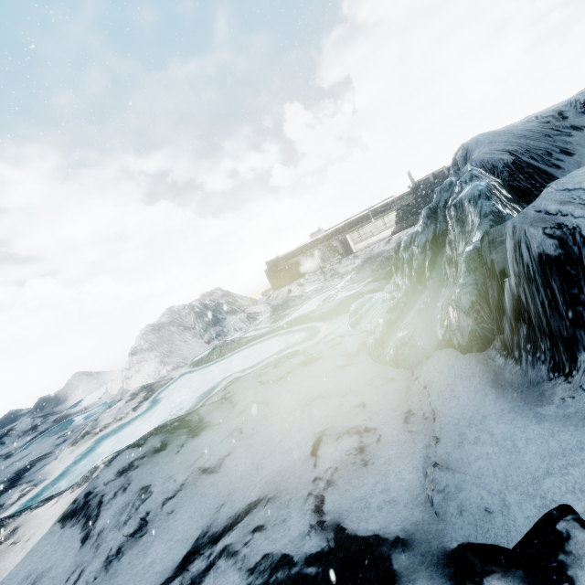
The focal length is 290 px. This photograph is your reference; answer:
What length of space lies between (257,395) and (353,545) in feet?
26.9

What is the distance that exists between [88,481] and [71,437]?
14.6 m

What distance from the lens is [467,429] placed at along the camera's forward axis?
5137 millimetres

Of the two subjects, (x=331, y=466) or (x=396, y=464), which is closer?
(x=396, y=464)

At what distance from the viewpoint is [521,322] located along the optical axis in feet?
16.3

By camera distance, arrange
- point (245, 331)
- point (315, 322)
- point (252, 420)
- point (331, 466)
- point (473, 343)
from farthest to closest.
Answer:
1. point (245, 331)
2. point (315, 322)
3. point (252, 420)
4. point (473, 343)
5. point (331, 466)

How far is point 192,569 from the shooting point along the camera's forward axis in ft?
17.2

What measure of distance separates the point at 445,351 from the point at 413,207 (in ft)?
117

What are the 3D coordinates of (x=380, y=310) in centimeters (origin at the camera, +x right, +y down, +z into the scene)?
(388, 79, 1288)

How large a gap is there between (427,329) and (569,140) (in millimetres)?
6437

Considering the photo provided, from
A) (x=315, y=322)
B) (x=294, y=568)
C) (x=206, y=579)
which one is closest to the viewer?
(x=294, y=568)

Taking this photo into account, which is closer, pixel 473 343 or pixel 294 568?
pixel 294 568

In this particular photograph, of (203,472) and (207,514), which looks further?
(203,472)

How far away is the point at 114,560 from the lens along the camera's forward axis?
6.61 metres

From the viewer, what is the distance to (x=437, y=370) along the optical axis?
6.88 meters

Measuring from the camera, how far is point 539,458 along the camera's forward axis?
374 centimetres

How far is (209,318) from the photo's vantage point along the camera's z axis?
35.3m

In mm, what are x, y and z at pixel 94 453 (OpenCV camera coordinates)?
(-11248, 9170, 16625)

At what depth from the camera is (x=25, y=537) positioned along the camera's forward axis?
932cm

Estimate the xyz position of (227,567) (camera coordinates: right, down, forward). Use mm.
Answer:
(-1072, 4505, 4797)

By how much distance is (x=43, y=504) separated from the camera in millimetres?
10719

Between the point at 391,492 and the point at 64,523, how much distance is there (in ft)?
34.4

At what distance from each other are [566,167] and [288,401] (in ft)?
33.8
